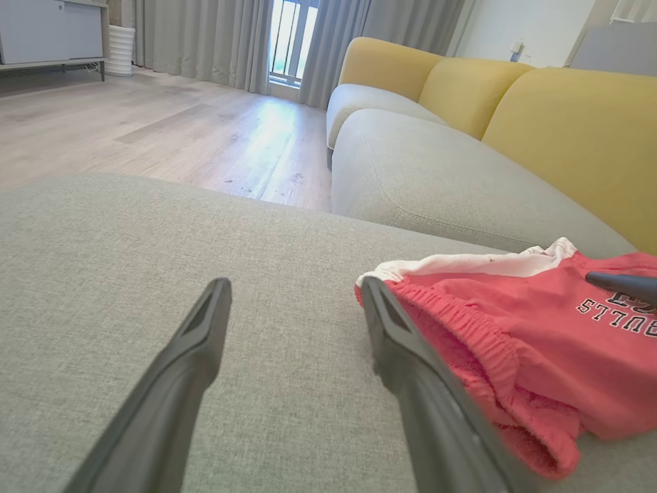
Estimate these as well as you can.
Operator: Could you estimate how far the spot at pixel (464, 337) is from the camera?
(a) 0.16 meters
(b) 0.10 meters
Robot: (a) 0.16 meters
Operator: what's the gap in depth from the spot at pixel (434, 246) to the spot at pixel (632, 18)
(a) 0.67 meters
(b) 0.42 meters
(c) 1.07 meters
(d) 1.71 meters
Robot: (c) 1.07 meters
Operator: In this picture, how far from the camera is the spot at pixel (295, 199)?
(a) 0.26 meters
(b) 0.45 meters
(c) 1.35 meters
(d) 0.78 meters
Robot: (c) 1.35 meters
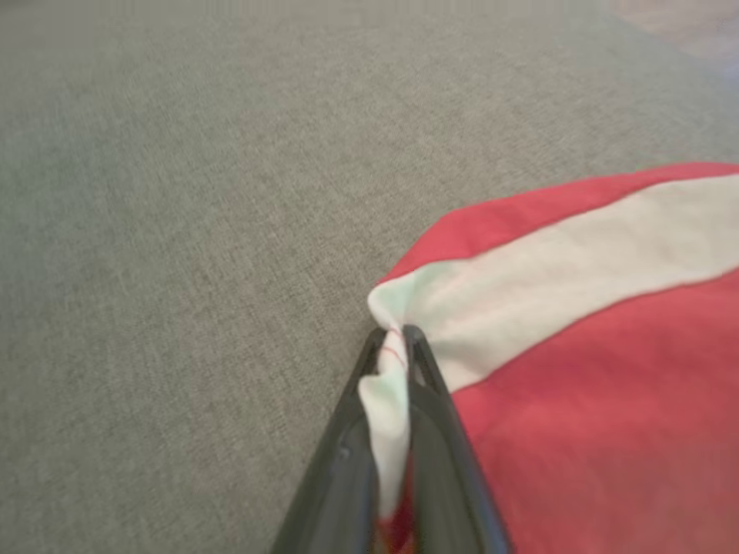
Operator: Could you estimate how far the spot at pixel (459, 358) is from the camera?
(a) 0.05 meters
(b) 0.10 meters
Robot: (b) 0.10 meters
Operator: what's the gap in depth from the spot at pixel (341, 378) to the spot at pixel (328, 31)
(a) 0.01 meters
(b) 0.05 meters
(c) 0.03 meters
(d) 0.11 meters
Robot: (d) 0.11 meters
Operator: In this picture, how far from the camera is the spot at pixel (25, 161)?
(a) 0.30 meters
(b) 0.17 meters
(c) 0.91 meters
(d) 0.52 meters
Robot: (b) 0.17 meters
